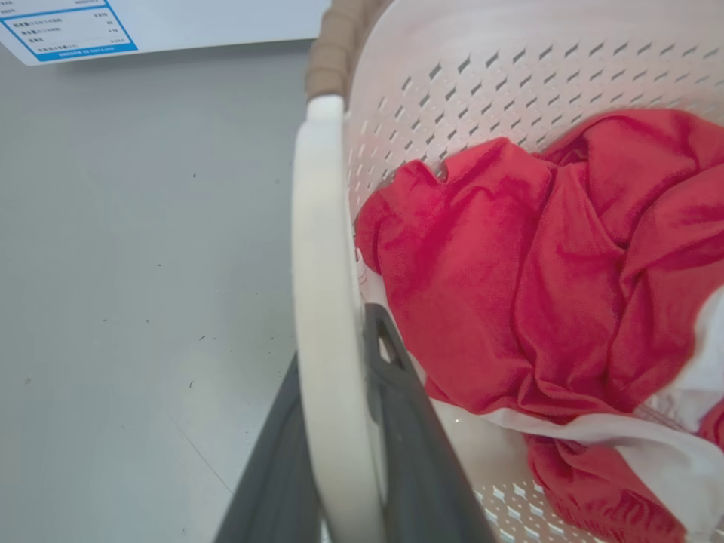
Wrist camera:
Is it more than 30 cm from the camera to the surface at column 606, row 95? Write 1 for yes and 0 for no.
0
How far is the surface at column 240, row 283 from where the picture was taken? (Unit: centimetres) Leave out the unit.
21.7
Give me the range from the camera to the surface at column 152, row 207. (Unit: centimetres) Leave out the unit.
22.2
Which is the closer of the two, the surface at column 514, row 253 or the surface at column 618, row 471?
surface at column 618, row 471
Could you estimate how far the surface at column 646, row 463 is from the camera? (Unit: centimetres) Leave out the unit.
13.0
